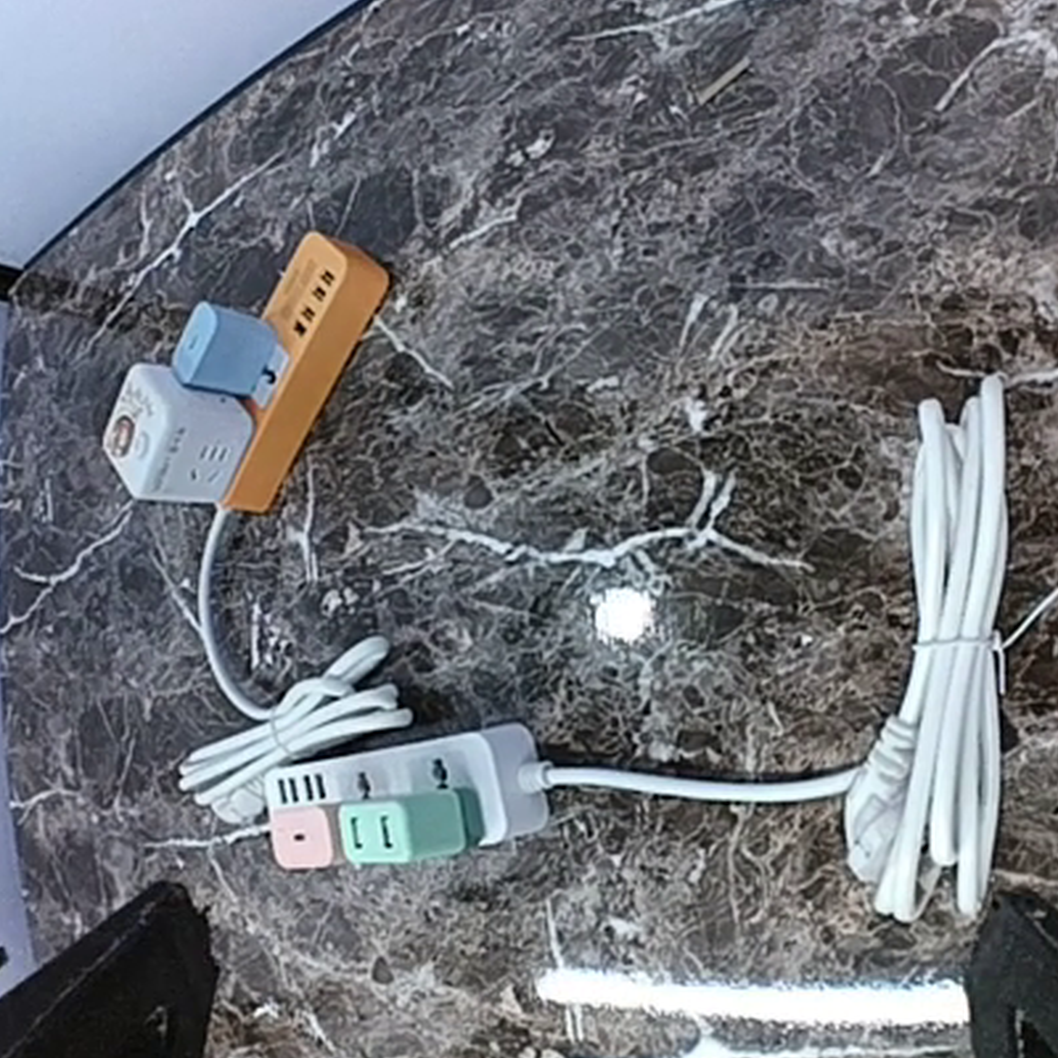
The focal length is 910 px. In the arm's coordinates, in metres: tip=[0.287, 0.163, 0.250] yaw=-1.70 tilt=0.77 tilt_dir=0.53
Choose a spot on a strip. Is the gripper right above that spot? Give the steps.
Strip: pixel (480, 771)
Where the gripper would land: (927, 734)
Error right in the image ≈ -0.185 m
Error up in the image ≈ -0.026 m
Image right, in the arm's axes = (cos(yaw), sin(yaw)) = (cos(-1.70), sin(-1.70)) = (-0.129, -0.992)
Image up, in the arm's axes = (-sin(yaw), cos(yaw)) = (0.992, -0.129)
Move = error right * image right + error up * image up = -0.185 * (-0.129, -0.992) + (-0.026) * (0.992, -0.129) = (-0.002, 0.187) m
Target = tip + move = (0.287, 0.163) + (-0.002, 0.187) = (0.285, 0.350) m
Length of the move = sqrt((-0.002)^2 + 0.187^2) = 0.187 m
Lined up (within 0.02 m)? 0.187 >= 0.02, so no
